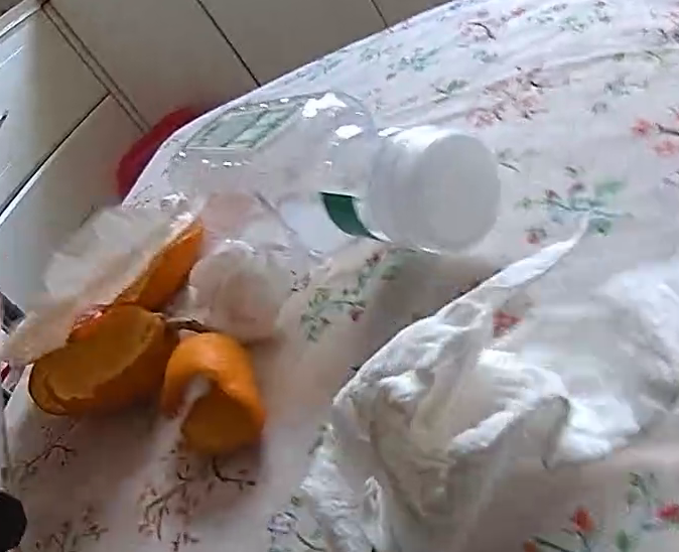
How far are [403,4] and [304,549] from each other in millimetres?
1330

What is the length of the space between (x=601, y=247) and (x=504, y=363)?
67 mm

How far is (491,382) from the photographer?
0.124 metres

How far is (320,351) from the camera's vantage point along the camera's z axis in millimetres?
210

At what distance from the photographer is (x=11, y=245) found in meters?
1.248

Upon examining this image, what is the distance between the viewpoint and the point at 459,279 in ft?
0.651

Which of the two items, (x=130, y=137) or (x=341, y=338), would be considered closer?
(x=341, y=338)

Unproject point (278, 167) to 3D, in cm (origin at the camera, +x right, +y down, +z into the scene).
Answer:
(-2.2, -4.0, 22.4)

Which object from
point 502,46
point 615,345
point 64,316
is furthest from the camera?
point 502,46

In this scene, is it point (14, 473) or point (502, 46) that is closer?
point (14, 473)

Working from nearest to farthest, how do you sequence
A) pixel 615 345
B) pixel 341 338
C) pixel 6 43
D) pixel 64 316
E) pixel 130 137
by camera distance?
pixel 615 345 → pixel 341 338 → pixel 64 316 → pixel 6 43 → pixel 130 137

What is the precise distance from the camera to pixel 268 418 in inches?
7.80

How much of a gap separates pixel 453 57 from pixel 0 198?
4.017 feet

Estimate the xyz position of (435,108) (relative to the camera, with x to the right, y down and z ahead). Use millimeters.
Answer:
(47, -87, 308)

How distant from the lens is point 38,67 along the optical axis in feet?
4.573

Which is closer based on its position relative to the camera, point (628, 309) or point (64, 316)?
point (628, 309)

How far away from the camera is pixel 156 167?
1.652 feet

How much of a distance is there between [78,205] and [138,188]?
41.42 inches

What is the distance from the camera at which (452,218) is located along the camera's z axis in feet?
0.615

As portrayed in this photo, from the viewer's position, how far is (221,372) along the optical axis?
0.623ft

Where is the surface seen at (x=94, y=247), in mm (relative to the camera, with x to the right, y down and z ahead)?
(-123, -19, 296)

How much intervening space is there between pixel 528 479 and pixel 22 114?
1.527m

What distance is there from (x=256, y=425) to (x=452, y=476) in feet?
0.293
